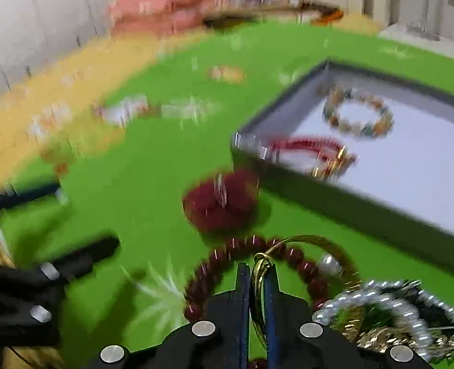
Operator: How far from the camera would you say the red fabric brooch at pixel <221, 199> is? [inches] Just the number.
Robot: 6.7
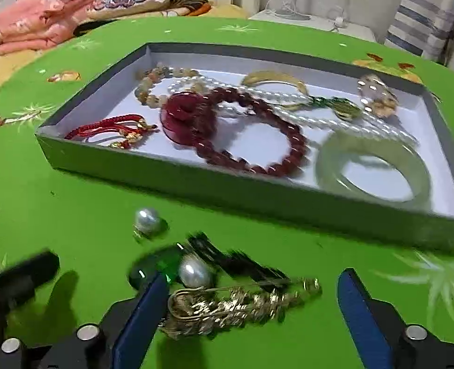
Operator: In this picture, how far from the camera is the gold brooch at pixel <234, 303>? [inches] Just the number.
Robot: 4.7
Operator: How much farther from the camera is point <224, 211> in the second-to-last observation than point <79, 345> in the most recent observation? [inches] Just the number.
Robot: 4.1
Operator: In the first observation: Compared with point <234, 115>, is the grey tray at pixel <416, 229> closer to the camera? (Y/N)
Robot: Y.
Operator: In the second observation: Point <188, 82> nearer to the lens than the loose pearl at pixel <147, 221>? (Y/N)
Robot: N.
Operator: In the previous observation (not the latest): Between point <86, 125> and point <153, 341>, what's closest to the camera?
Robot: point <153, 341>
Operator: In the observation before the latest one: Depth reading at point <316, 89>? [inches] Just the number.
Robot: 10.5
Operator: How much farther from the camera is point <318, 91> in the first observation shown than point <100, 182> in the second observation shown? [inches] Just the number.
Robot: 3.4
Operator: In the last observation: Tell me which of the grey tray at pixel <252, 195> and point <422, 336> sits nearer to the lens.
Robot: point <422, 336>
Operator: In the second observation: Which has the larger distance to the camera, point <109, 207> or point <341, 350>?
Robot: point <109, 207>
